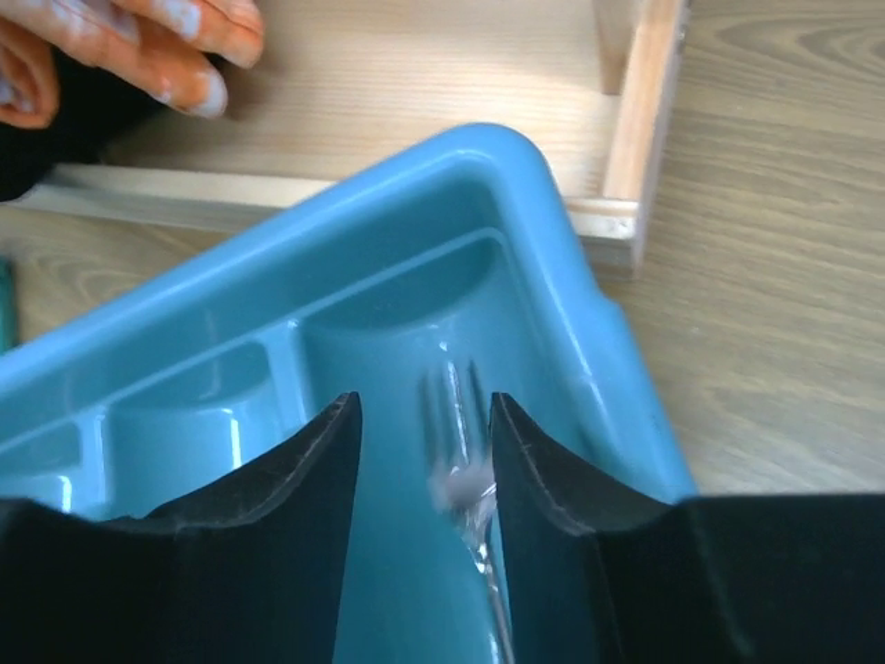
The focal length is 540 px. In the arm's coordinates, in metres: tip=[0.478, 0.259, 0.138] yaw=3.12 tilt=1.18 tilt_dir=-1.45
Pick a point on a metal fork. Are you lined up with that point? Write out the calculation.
Metal fork: pixel (457, 417)
Spot straight below the gripper: (519, 442)
Gap right in the picture: about -0.026 m
Gap up in the picture: about 0.011 m
Picture right, in the arm's axes = (cos(yaw), sin(yaw)) = (cos(3.12), sin(3.12)) = (-1.000, 0.022)
Picture up, in the arm's axes = (-sin(yaw), cos(yaw)) = (-0.022, -1.000)
Move = gap right * picture right + gap up * picture up = -0.026 * (-1.000, 0.022) + 0.011 * (-0.022, -1.000) = (0.026, -0.012) m
Goal = tip + move = (0.478, 0.259) + (0.026, -0.012) = (0.504, 0.247) m
Distance to move = sqrt(0.026^2 + (-0.012)^2) = 0.029 m
Lined up (within 0.02 m)? 0.029 >= 0.02, so no
